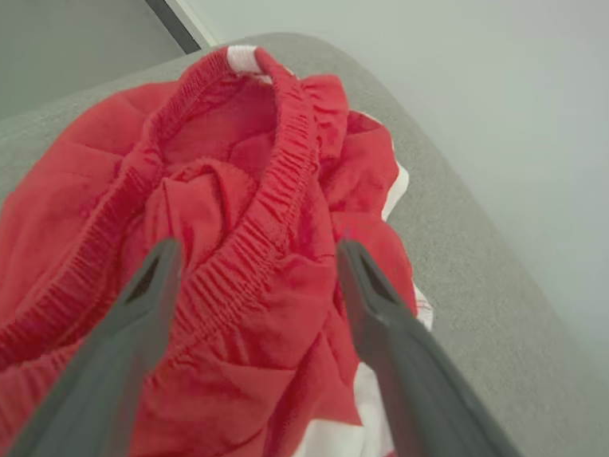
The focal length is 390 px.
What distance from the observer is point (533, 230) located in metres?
0.46

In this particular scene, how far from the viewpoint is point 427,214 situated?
0.26 meters

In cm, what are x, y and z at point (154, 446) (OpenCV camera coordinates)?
(-3.9, 5.7, 9.3)

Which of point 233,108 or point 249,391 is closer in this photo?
point 249,391

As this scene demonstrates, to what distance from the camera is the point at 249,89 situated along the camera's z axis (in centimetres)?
15.5

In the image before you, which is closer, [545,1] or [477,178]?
[545,1]

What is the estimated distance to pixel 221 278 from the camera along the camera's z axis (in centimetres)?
10.7

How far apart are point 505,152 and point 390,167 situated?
298 millimetres

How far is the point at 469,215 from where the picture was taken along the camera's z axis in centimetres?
29.6

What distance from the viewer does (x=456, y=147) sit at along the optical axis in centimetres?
45.3

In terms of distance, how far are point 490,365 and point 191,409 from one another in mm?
190

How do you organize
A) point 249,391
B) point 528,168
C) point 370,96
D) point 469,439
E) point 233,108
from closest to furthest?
point 469,439 < point 249,391 < point 233,108 < point 370,96 < point 528,168

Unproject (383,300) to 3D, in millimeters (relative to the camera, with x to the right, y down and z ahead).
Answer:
(17, 16, 88)

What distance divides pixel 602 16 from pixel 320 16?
0.851 feet

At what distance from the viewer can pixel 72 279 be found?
0.366 ft

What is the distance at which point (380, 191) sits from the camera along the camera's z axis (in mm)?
183

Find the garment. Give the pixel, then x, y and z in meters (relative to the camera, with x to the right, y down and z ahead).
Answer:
(229, 255), at (-0.021, 0.008, 0.109)

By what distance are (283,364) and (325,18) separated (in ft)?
1.45
